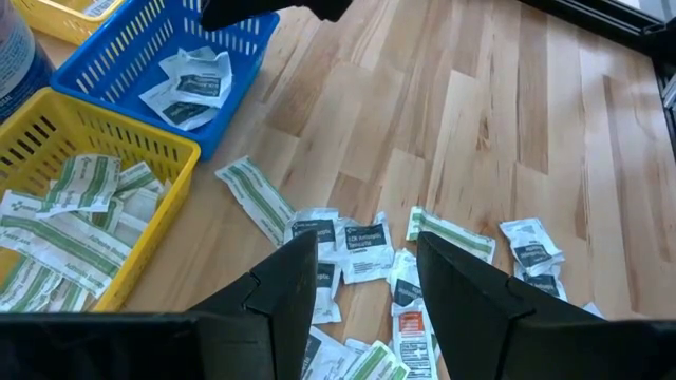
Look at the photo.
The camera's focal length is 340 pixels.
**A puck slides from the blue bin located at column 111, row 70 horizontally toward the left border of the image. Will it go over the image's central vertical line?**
No

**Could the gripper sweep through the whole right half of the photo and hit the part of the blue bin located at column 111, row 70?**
No

